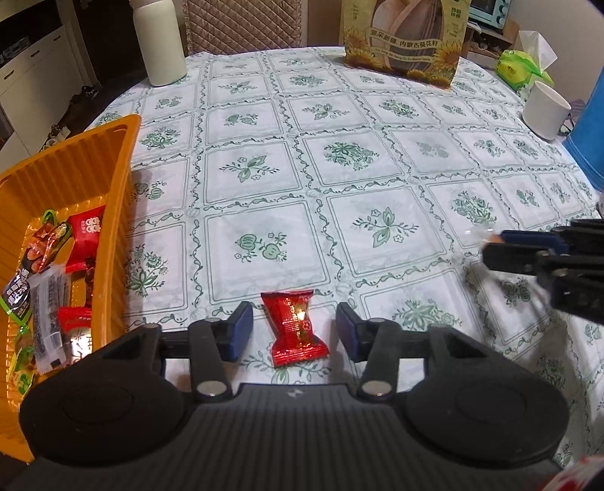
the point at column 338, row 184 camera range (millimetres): 242
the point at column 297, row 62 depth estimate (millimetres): 399
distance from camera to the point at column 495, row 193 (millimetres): 244
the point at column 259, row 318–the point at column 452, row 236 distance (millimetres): 169
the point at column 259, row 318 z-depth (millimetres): 178
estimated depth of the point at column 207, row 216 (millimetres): 222
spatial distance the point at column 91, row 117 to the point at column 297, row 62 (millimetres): 2289
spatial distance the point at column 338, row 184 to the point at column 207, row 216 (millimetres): 115
